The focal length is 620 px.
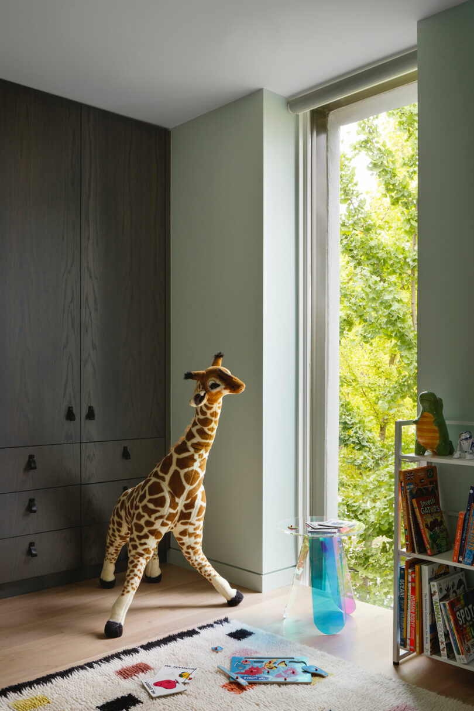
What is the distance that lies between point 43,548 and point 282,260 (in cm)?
185

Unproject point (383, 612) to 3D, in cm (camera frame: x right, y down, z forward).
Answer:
(65, 113, 274)

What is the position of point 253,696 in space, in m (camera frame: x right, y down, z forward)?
(0.05, 1.11, 2.03)

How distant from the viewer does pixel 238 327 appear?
318 cm

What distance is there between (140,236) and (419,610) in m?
2.33

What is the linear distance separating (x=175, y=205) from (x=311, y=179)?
803mm

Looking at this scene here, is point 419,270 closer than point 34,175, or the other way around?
point 419,270

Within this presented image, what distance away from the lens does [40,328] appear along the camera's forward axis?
3.06m

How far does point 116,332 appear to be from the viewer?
10.9 feet

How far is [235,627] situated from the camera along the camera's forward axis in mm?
2543

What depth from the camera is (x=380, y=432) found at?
2973 millimetres

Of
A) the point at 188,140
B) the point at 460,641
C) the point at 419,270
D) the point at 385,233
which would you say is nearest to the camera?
the point at 460,641

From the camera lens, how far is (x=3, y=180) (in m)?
2.94

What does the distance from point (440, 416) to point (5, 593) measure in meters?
2.15

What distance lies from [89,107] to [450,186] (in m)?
1.92

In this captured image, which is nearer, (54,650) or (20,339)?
(54,650)

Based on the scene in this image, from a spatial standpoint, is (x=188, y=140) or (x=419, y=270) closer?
(x=419, y=270)

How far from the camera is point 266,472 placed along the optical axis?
3.05m

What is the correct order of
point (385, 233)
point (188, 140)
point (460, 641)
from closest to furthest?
point (460, 641)
point (385, 233)
point (188, 140)

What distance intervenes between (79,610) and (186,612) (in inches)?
19.2

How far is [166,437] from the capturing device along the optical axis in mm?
3557

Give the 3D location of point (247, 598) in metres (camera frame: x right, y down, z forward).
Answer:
(0.05, 1.14, 2.92)

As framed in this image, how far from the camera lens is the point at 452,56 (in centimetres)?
235
